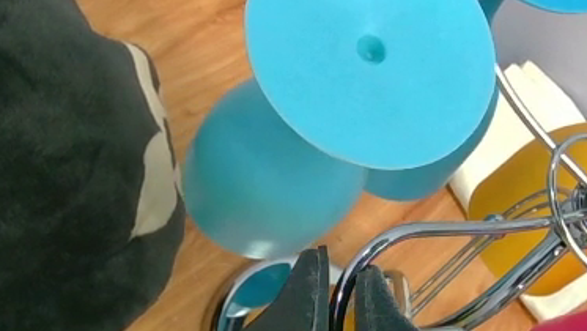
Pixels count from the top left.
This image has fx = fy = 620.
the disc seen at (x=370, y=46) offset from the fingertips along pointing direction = 6.3 centimetres
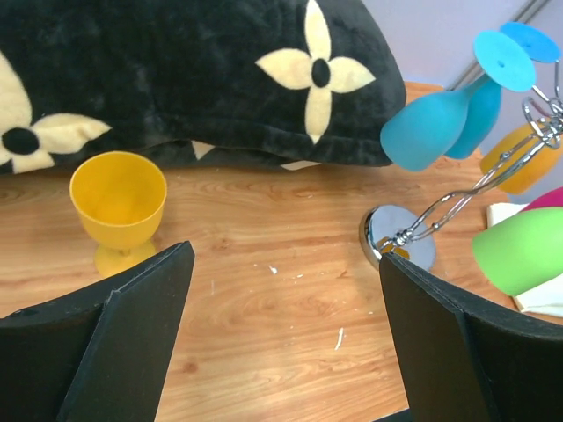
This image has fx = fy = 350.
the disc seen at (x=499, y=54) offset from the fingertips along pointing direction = 26.8 centimetres
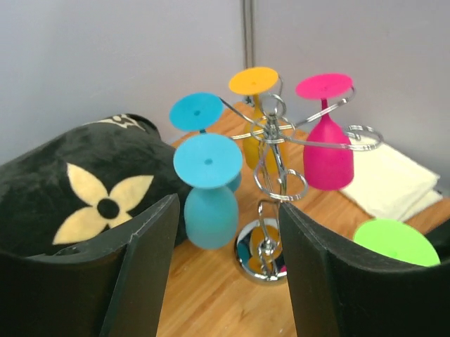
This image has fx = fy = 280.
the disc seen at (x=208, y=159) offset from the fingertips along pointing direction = 12.3 centimetres
